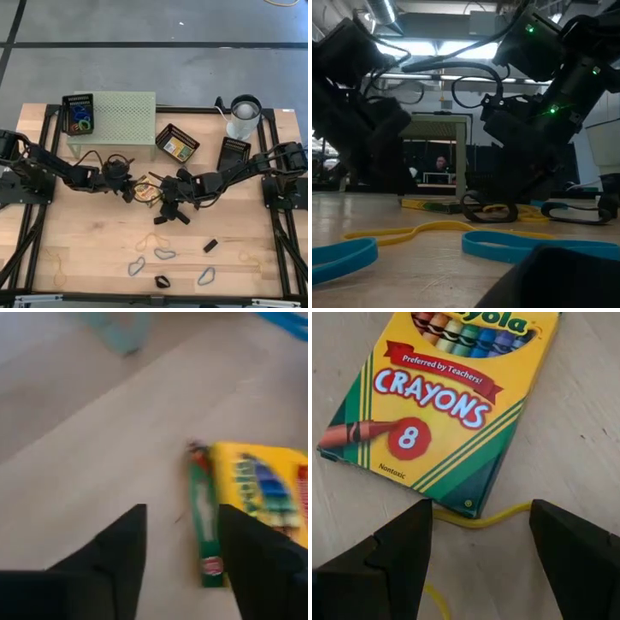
**Would you need to slide right to line up with the crayon box at pixel 443,406? Yes or no?**
No

**How far is the crayon box at pixel 443,406 from the tool's pointing line, up or down, in the wrist camera image?**
Up by 39 mm

**Along the gripper's pointing direction, how far is the fingertip plane from the crayon box at pixel 443,406?**
Around 16 mm

